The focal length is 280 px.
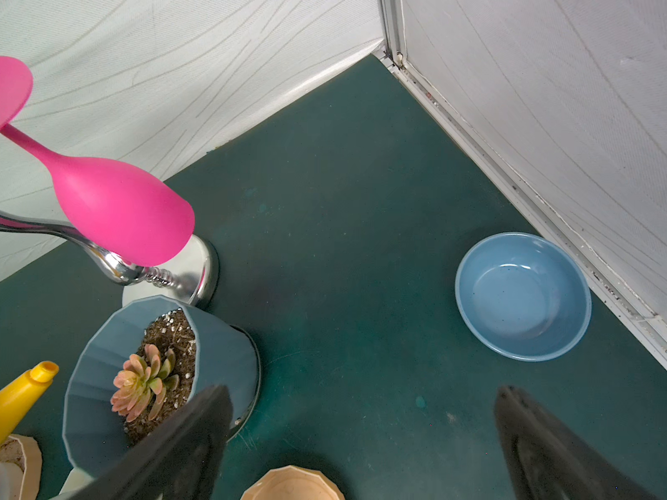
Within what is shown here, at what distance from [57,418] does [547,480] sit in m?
0.584

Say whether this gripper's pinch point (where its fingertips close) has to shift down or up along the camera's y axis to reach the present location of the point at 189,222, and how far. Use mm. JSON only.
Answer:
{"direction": "up", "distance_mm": 79}

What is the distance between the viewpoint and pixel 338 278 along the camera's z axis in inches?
14.81

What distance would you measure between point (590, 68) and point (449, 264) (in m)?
0.215

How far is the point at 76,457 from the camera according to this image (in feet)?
0.798

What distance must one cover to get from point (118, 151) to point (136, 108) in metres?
0.085

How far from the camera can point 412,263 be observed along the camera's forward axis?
1.164 feet

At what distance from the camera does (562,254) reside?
0.868 feet

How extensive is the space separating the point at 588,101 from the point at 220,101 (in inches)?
20.46

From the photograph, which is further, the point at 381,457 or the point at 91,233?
the point at 381,457

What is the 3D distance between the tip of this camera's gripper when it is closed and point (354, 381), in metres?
0.247

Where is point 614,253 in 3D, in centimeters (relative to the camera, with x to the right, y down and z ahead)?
(32.0, 0.4, 29.8)

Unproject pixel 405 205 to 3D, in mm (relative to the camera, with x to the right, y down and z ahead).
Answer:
(103, -58, 388)

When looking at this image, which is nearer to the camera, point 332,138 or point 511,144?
point 511,144

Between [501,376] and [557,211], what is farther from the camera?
[557,211]

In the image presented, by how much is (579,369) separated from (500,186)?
212 millimetres

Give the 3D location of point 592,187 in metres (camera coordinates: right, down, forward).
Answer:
(0.279, -0.063, 0.283)

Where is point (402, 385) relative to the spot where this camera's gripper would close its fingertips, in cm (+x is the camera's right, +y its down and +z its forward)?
(6.6, 9.0, 21.3)

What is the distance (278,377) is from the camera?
351 millimetres

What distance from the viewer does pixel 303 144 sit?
1.593 feet

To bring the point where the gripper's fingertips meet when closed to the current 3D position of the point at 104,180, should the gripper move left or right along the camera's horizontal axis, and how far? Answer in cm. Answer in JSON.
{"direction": "left", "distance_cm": 20.4}

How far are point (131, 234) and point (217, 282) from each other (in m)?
0.165

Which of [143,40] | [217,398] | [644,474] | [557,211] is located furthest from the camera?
[143,40]

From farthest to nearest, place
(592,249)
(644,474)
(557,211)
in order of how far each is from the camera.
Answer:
(557,211) > (592,249) > (644,474)

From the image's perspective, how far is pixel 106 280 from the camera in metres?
0.494

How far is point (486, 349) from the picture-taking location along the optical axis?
0.296 m

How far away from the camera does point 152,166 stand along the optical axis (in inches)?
21.52
